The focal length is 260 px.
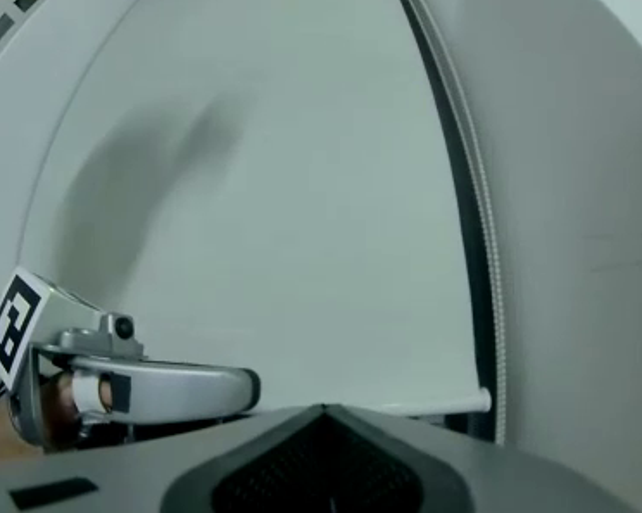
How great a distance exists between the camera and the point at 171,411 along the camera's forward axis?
4.16 inches

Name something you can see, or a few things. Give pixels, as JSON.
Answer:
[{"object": "bead chain", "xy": [497, 289]}]

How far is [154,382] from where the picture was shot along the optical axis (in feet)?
0.348

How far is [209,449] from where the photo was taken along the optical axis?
60 millimetres

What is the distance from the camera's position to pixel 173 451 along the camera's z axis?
5.5 centimetres

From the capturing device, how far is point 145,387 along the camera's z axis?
104mm

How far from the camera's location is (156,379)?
0.107 m

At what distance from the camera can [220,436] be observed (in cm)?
7.1
